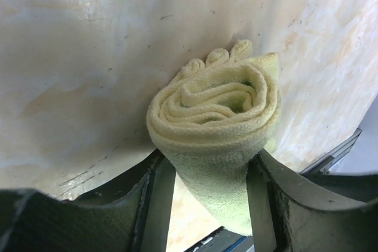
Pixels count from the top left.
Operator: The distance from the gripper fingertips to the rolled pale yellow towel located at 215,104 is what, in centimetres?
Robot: 3.6 centimetres
